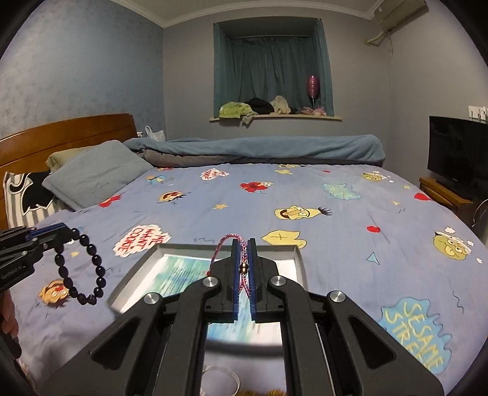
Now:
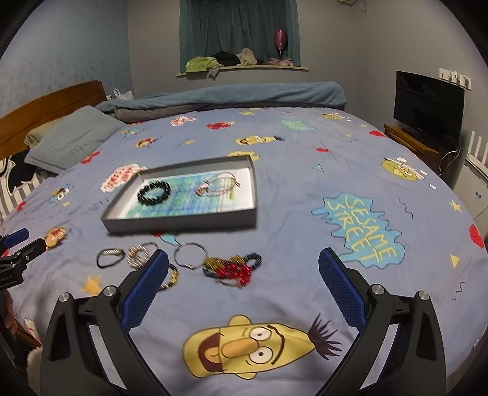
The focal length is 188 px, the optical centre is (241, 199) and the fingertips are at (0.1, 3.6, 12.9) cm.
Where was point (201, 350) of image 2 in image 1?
out of view
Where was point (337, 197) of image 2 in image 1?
[396, 305]
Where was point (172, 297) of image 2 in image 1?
out of view
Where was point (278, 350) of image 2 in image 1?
out of view
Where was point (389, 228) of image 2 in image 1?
[441, 333]
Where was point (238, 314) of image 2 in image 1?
out of view
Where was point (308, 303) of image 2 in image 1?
out of view
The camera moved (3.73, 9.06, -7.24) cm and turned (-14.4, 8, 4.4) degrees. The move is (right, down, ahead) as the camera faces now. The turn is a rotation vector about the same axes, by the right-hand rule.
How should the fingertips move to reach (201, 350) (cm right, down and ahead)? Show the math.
Same point in image 1: out of view, so can't triangulate
Depth ~ 14.0 cm
Right of the camera ~ -4.0 cm
Down from the camera ~ 15.2 cm
Offset = (right, down, depth) - fingertips = (-4.0, 15.2, 14.0) - (0.1, 3.6, 12.9) = (-4.1, 11.6, 1.1) cm
Is that point where the fingertips would close? no
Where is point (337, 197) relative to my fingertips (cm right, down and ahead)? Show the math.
Same point in image 1: (396, 305)
Lens distortion: too large to triangulate
Depth ~ 31.2 cm
Right of the camera ~ 17.6 cm
Down from the camera ~ -0.4 cm
Offset = (right, down, depth) - fingertips = (17.6, -0.4, 31.2) - (0.1, 3.6, 12.9) = (17.5, -4.0, 18.3) cm
Is that point where the fingertips would close? no
